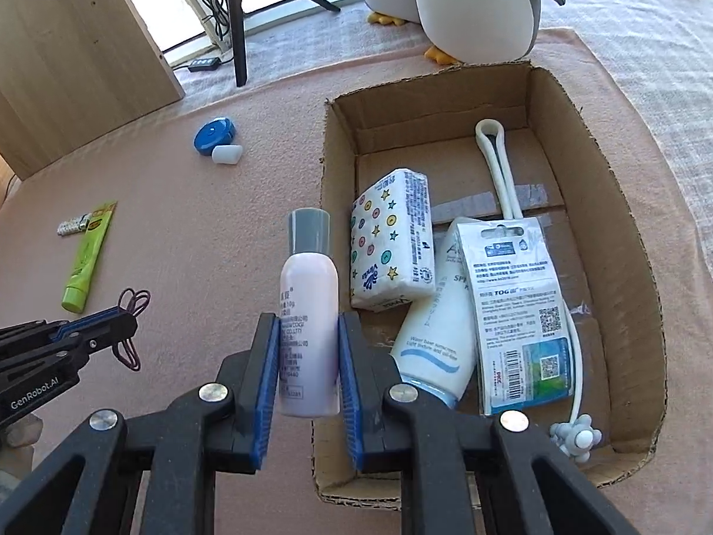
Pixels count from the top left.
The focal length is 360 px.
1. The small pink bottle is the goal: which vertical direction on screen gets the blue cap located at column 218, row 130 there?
down
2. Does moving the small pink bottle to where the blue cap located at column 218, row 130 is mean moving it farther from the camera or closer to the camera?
farther
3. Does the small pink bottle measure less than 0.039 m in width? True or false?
True.
